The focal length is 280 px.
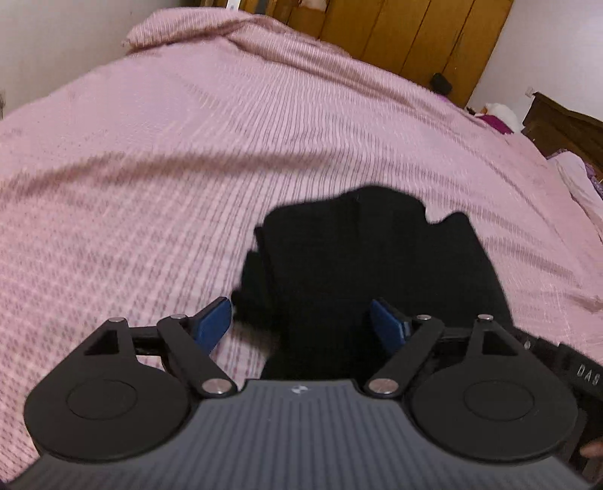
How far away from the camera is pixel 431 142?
20.86 inches

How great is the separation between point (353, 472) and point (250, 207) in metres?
0.227

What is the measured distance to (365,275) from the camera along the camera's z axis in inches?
6.78

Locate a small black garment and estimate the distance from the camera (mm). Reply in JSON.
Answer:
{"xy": [361, 256], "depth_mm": 182}

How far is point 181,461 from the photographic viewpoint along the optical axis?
0.036 metres

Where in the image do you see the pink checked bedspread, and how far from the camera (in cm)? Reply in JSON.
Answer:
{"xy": [188, 169], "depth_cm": 25.9}

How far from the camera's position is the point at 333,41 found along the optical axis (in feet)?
6.876

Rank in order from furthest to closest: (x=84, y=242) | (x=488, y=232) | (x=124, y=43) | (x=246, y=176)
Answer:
(x=124, y=43) → (x=488, y=232) → (x=246, y=176) → (x=84, y=242)

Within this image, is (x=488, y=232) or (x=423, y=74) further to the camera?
(x=423, y=74)

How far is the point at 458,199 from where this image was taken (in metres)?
0.380

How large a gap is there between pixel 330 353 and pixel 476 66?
3112mm

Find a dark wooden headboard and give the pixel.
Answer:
[565,127]

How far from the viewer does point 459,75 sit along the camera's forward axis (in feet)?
7.001

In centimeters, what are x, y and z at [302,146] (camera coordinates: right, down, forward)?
(0.1, -11.1, 32.9)

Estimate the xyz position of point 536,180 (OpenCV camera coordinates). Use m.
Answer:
(0.841, -0.209, 0.743)

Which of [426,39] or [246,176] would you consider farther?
[426,39]

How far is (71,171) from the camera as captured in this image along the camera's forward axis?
208 mm

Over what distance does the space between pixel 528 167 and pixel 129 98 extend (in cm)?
123.4

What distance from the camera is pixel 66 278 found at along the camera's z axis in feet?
0.476

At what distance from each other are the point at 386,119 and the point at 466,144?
281 millimetres
